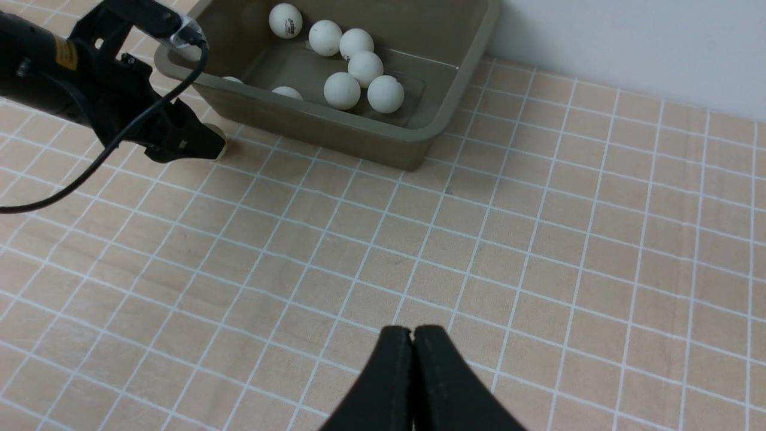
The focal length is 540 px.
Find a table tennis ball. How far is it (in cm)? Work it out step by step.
Location: (342, 85)
Edge pixels: (328, 77), (355, 104)
Apparent size = √((355 - 328)² + (104 - 77)²) = 38 px
Real size ≈ 4.0 cm
Distance = focal length × real size / apparent size = 540 × 4.0 / 38 = 56.8 cm
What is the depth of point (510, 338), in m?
0.463
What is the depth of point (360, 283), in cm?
49.6
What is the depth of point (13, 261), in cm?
52.1
